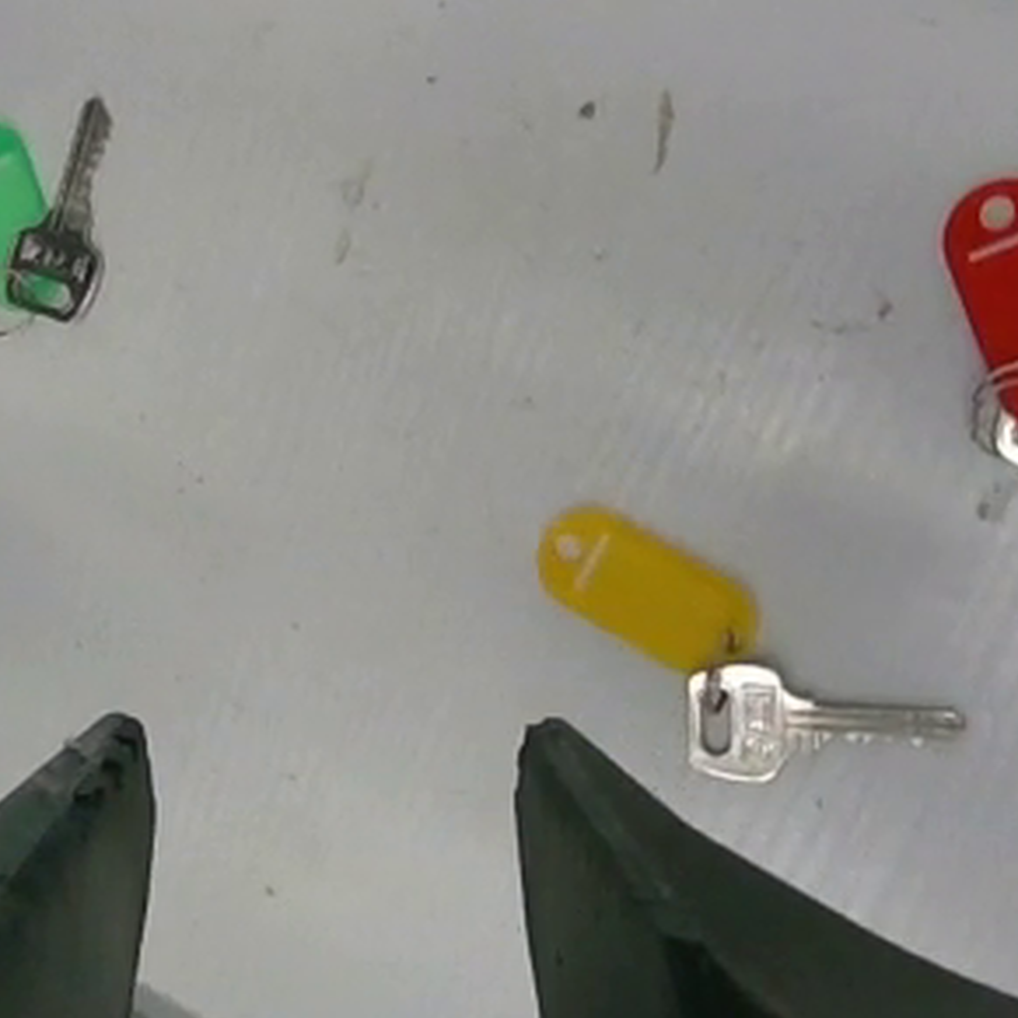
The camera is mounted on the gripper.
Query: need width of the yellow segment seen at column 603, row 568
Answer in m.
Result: ~0.022 m
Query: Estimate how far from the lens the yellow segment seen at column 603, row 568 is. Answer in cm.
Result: ~28.8 cm
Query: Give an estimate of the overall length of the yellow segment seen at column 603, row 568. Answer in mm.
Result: ~49 mm
